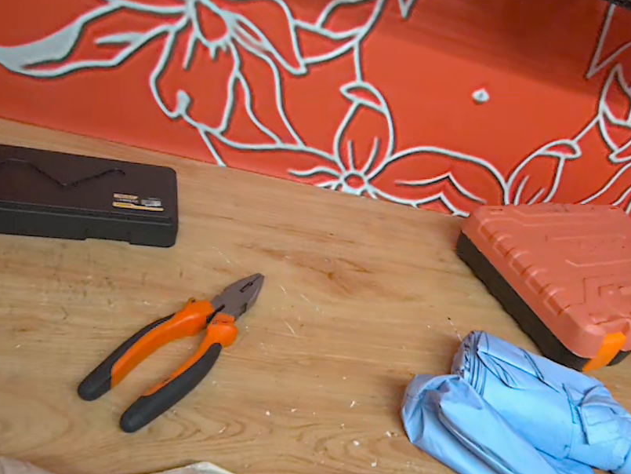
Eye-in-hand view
more distant: the point at [156, 380] or the point at [370, 213] = the point at [370, 213]
farthest of the point at [30, 213] and the point at [545, 23] = the point at [545, 23]
the point at [280, 293] to the point at [509, 112] straight line = 36.4 cm
the point at [280, 293] camera range = 45.2 cm
the point at [30, 213] distance from the point at [358, 340] = 26.9 cm
farther target (the point at [358, 340], the point at [509, 112]) = the point at [509, 112]
dist the point at [370, 213] to the point at [156, 380] = 31.8 cm
